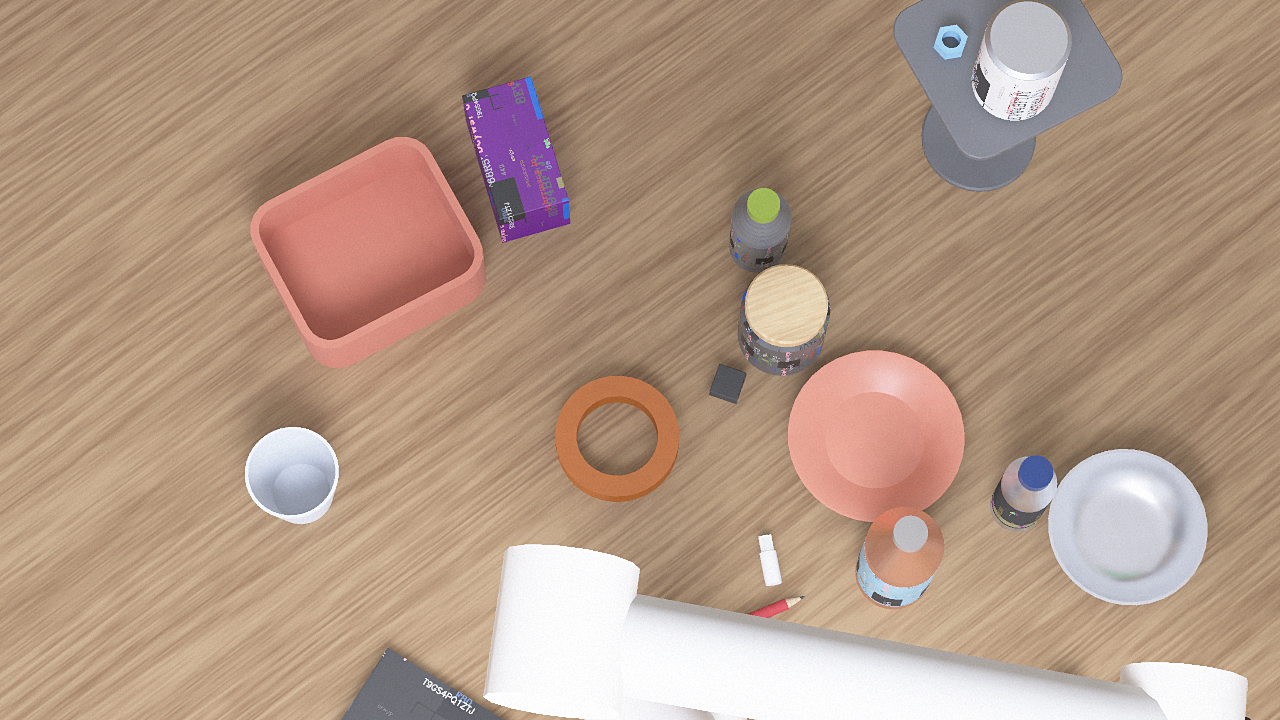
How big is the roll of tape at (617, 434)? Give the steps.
Real size ~ 11.9 cm
Edges: (617, 376), (617, 501)
Size in pixels = 501 - 376 = 125 px
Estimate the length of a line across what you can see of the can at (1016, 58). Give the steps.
Real size ~ 7.3 cm
Edges: (980, 46), (1061, 73)
Size in pixels = sqrt((1061 - 980)**2 + (73 - 46)**2) = 85 px
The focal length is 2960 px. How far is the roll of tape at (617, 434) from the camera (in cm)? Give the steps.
Distance = focal length * real size / size in pixels = 2960 * 11.9 / 125 = 281.8 cm
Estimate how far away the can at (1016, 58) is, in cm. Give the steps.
Distance = focal length * real size / size in pixels = 2960 * 7.3 / 85 = 254.2 cm
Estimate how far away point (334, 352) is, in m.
2.742
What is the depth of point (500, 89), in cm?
279.0
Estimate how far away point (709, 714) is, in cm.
249.7
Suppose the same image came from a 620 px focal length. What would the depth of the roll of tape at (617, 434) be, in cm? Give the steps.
Distance = focal length * real size / size in pixels = 620 * 11.9 / 125 = 59.0 cm
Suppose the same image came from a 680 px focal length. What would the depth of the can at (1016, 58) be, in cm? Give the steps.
Distance = focal length * real size / size in pixels = 680 * 7.3 / 85 = 58.4 cm
